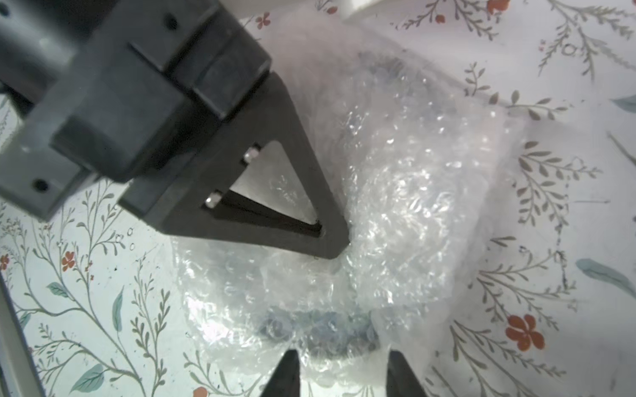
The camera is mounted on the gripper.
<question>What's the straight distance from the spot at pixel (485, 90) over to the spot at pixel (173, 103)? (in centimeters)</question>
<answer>Roughly 14.6 cm.</answer>
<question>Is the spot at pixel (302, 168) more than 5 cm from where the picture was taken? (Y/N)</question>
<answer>Y.</answer>
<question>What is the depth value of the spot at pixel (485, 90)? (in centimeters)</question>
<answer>Its depth is about 14.5 cm.</answer>
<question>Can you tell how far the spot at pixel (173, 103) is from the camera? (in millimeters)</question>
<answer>73 mm.</answer>
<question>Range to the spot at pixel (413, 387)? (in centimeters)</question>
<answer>I'd say 7.3 cm.</answer>
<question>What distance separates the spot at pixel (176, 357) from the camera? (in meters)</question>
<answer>Maybe 0.185 m.</answer>
